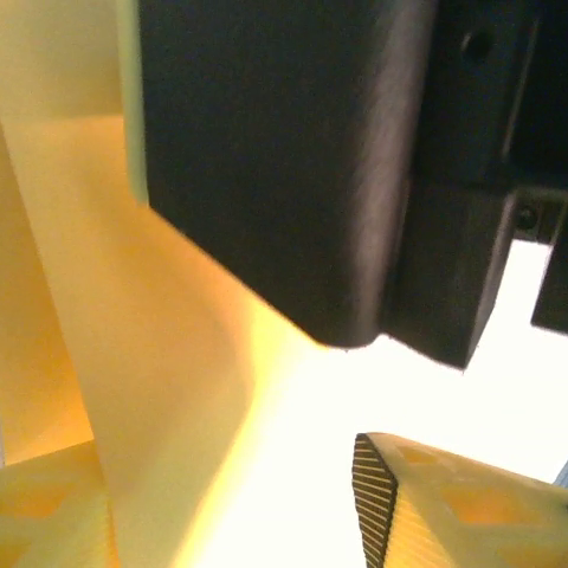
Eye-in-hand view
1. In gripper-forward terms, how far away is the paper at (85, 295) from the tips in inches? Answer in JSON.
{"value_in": 0.6}
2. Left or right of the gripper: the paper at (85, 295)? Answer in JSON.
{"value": "left"}
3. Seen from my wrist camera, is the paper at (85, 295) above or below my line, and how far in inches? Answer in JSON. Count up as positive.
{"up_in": 1.1}
